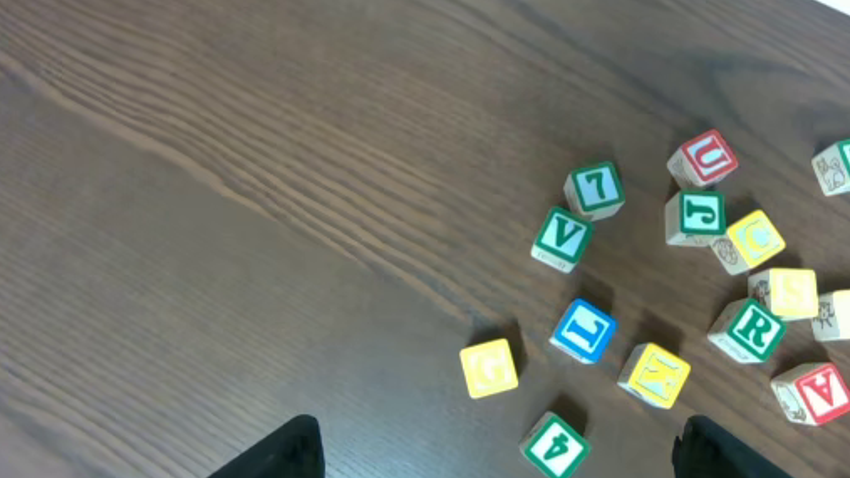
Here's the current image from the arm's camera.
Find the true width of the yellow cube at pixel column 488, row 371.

around 1.1 inches

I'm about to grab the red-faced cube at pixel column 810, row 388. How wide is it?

around 1.5 inches

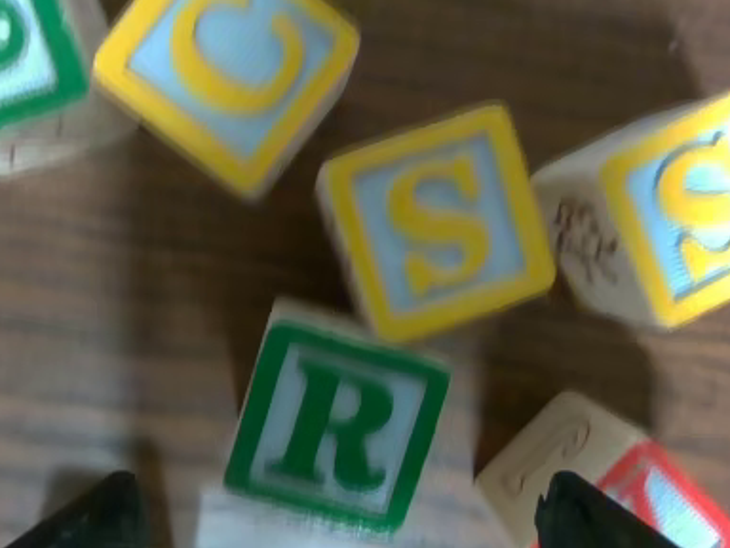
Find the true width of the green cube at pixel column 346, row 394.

around 1.2 inches

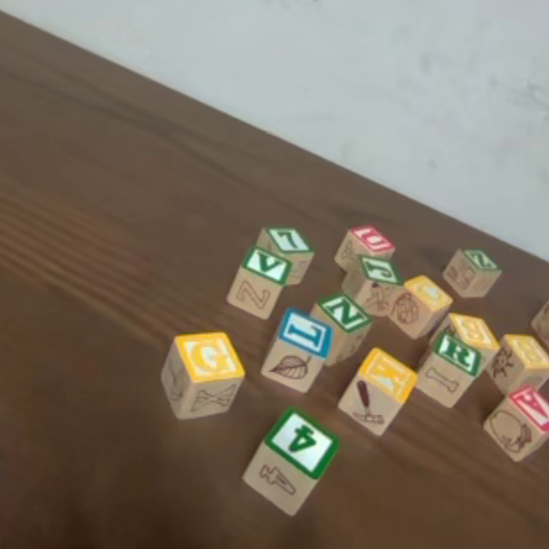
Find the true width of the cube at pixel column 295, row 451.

around 1.2 inches

